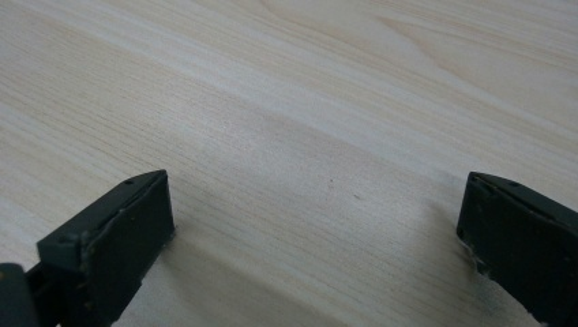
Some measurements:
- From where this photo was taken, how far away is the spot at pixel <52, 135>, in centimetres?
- 12cm
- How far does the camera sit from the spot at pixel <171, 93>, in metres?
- 0.13m
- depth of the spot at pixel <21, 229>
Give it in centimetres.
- 10cm
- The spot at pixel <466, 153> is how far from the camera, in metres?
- 0.11m
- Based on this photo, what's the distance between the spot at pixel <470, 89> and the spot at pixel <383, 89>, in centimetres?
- 4cm
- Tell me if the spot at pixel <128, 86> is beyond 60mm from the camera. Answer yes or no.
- yes
